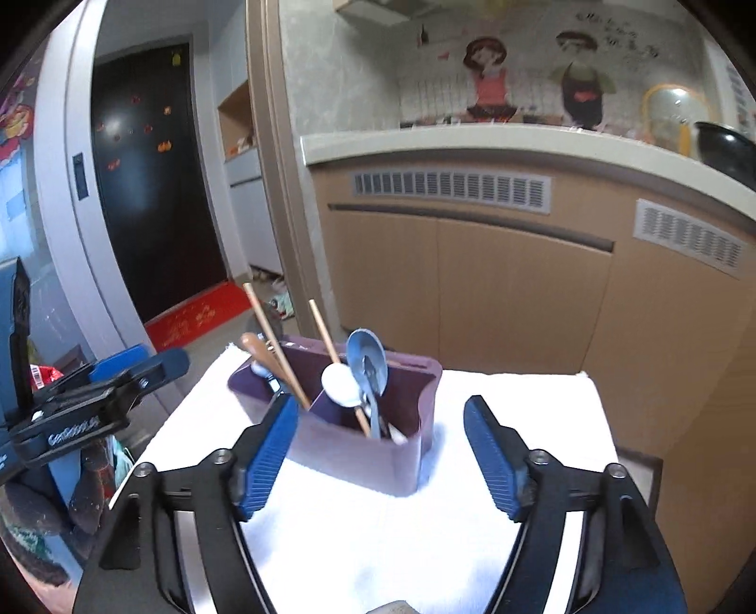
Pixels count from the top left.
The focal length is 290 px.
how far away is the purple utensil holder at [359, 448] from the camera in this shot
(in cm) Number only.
20.7
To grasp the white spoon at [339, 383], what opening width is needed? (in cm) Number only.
2.8
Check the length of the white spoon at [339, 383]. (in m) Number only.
0.043
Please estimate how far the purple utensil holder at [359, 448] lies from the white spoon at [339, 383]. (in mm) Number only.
65
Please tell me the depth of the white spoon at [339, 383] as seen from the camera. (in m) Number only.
0.254
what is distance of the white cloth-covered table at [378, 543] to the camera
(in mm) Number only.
202
